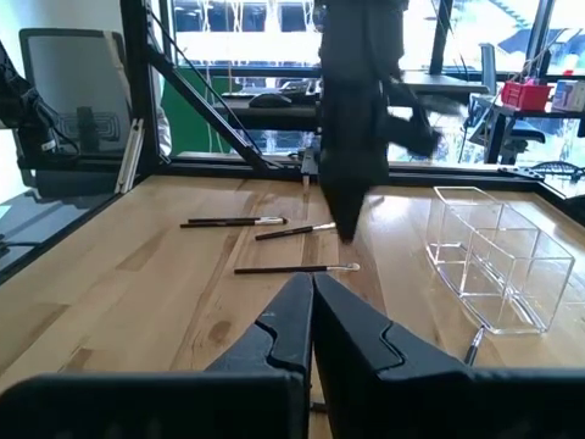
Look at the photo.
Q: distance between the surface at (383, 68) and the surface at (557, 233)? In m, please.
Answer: 0.434 m
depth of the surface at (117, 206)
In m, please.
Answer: 0.600 m
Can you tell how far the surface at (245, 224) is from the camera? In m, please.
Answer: 0.556 m
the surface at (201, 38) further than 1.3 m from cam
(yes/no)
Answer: Yes
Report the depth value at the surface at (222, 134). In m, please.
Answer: 0.722 m
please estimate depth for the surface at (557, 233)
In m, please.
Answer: 0.562 m
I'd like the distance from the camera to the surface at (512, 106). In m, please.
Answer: 2.329 m
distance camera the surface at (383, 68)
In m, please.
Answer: 0.280 m
